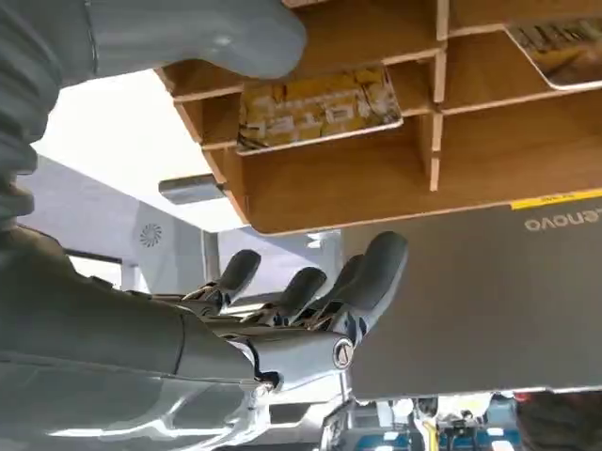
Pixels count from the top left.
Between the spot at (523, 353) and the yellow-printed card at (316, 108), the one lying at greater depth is the spot at (523, 353).
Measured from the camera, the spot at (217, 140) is 17.6 cm away.
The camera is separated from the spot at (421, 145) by 20.6 cm.
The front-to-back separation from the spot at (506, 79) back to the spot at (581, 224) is 13.6 cm.
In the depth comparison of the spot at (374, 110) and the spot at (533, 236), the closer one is the spot at (374, 110).
